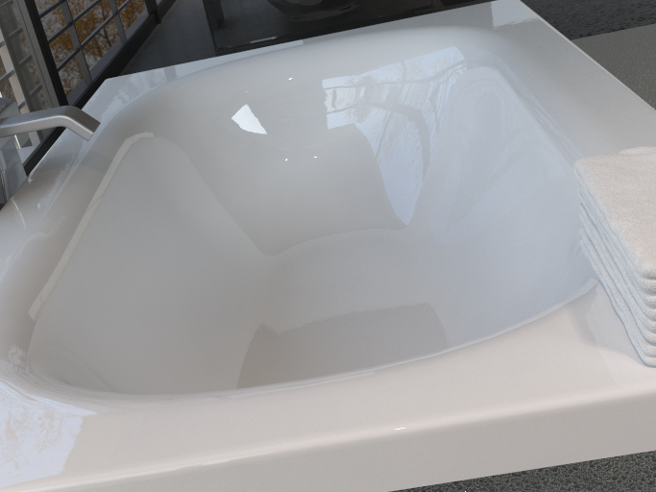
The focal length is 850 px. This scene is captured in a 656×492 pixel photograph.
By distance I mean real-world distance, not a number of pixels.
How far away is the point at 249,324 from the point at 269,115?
746 mm

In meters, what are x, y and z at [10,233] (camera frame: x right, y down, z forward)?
(-0.62, -0.02, 1.65)

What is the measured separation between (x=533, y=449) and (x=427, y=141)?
1592 millimetres

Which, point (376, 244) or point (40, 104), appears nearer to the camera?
point (376, 244)

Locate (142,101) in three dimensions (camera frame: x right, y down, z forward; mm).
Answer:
(-526, -410, 2393)

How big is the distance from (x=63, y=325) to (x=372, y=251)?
104 cm

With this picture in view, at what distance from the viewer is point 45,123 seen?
1785 millimetres

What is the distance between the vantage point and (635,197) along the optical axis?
1008 mm

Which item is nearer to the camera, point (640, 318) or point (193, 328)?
point (640, 318)

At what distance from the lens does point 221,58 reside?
266 cm

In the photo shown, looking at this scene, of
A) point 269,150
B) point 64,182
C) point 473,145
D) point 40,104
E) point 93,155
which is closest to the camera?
point 64,182

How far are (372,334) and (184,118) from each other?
2.97 feet

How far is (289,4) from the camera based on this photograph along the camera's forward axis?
377 centimetres

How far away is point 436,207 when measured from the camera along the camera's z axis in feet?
7.66

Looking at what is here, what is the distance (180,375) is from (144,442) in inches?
30.4

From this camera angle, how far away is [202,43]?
12.6ft

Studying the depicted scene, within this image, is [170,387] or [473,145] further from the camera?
[473,145]

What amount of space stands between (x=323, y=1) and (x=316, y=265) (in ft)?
6.03

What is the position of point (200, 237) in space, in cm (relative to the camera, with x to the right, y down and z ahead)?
(-34, -2, 227)

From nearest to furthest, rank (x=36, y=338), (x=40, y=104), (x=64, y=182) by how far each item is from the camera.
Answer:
(x=36, y=338) → (x=64, y=182) → (x=40, y=104)

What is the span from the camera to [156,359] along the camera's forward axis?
1.72m

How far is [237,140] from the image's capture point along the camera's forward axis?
2.53 metres

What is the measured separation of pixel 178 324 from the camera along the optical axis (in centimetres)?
188
